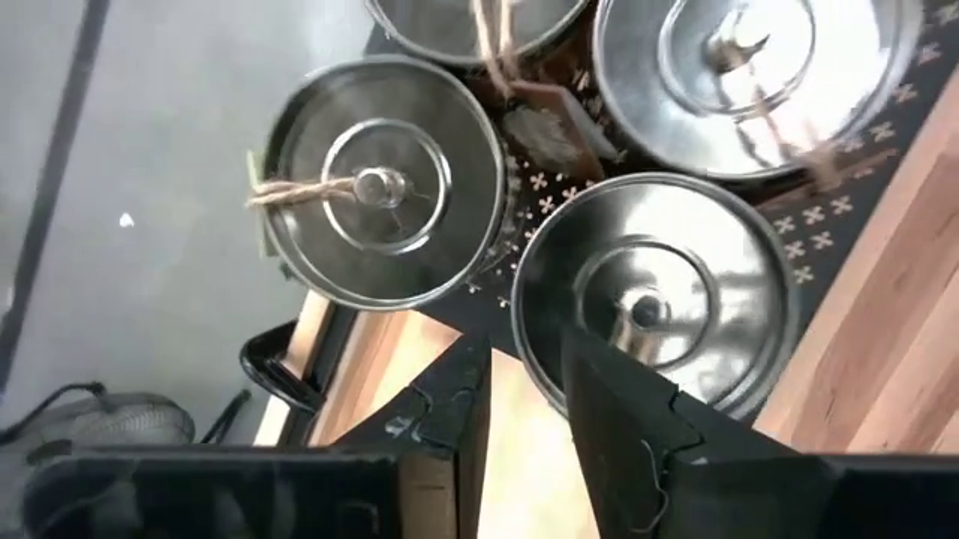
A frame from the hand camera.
Going 8.8 centimeters along the direction the fingers point: short of the silvery holders at (381, 178) still? (Y/N)
Answer: N
Is the silvery holders at (381, 178) to the gripper's left or to its right? Reply in plain English.
Answer: Looks like left.
